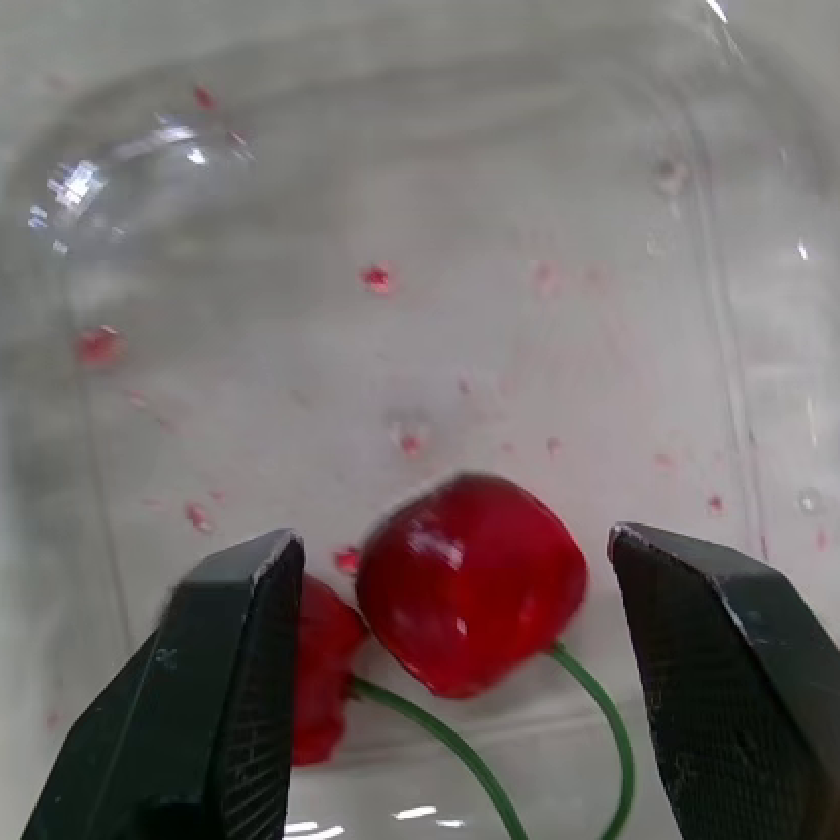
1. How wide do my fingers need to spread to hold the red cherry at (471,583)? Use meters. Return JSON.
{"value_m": 0.032}
